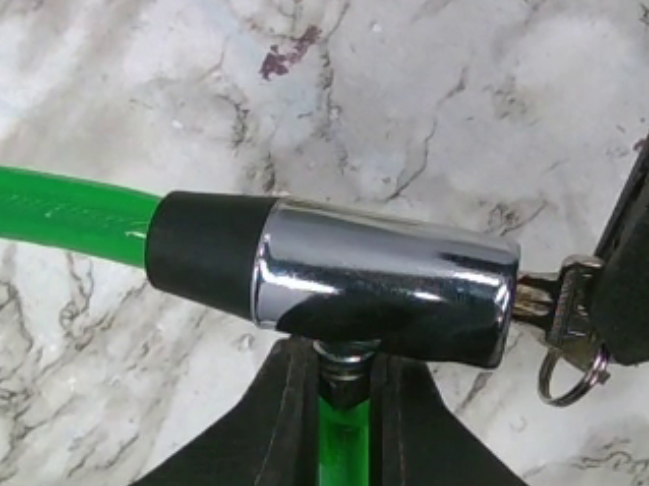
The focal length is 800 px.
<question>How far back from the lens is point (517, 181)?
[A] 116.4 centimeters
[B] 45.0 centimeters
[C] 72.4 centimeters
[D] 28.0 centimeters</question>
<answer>[D]</answer>
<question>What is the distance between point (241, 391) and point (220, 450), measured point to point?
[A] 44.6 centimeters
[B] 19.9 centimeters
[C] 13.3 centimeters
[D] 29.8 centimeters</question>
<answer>[B]</answer>
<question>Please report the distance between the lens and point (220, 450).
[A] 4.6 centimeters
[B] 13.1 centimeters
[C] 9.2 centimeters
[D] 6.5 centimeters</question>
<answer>[C]</answer>
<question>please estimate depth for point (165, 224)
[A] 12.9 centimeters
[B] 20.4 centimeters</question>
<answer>[A]</answer>
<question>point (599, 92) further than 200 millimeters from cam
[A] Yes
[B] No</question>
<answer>[A]</answer>
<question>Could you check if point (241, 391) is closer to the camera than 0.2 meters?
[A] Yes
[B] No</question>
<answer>[B]</answer>
